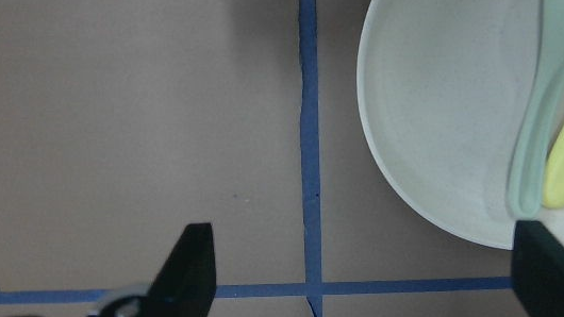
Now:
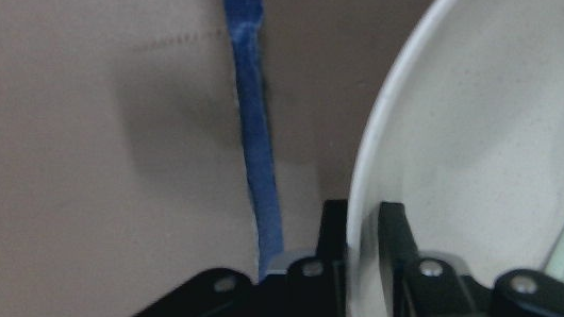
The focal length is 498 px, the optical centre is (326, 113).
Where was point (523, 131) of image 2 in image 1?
[479, 33]
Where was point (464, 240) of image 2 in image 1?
[439, 112]
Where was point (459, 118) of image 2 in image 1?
[435, 18]
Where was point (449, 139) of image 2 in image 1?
[429, 33]
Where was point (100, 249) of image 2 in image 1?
[206, 84]
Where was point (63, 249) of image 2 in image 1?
[184, 81]
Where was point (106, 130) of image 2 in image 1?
[221, 3]
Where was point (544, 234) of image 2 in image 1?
[497, 117]
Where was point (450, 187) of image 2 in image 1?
[430, 69]
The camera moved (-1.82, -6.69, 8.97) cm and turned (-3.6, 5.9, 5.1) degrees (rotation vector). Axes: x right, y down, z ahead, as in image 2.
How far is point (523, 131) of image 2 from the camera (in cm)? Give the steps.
In image 1: (479, 33)
Lens distortion: small
Corrected for the turn = (479, 33) rotated by (3.6, -5.9, -5.1) degrees = (417, -8)
Shift in y = -8 - 131 = -139 px
Pixels from centre = -8 - 113 = -121 px
Depth = (focal length × move down - pixels from centre × move ahead) / shift = (498 × (-6.69) - (-121) × 8.97) / (-139) = (-3331.62 - (-1085.37)) / (-139) = -2246.25 / (-139) = 16.2 cm
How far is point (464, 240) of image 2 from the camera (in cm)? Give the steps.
In image 1: (439, 112)
Lens distortion: small
Corrected for the turn = (439, 112) rotated by (3.6, -5.9, -5.1) degrees = (384, 73)
Shift in y = 73 - 240 = -167 px
Pixels from centre = 73 - 113 = -40 px
Depth = (focal length × move down - pixels from centre × move ahead) / shift = (498 × (-6.69) - (-40) × 8.97) / (-167) = (-3331.62 - (-358.8)) / (-167) = -2972.82 / (-167) = 17.8 cm
